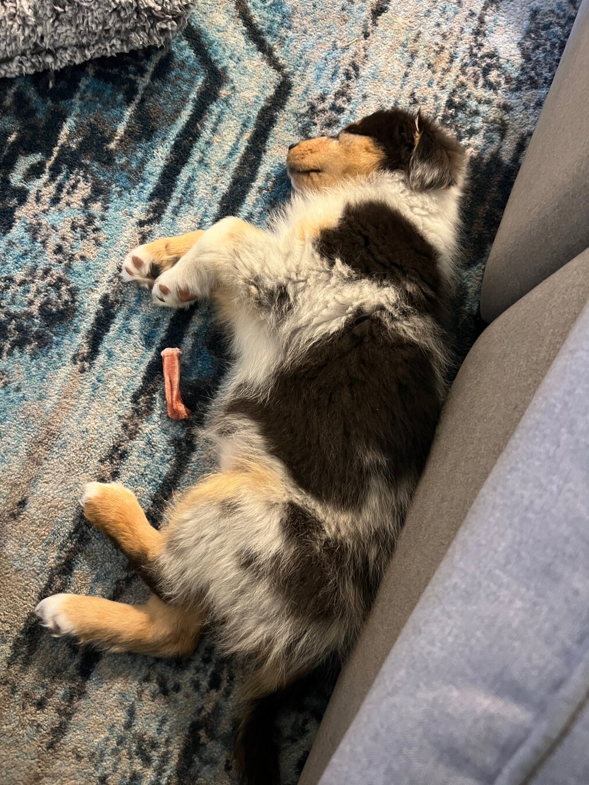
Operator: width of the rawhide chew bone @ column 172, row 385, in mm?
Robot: 16 mm.
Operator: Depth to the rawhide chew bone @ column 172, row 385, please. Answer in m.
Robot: 0.767 m.
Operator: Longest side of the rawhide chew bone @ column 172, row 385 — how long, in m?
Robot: 0.073 m.
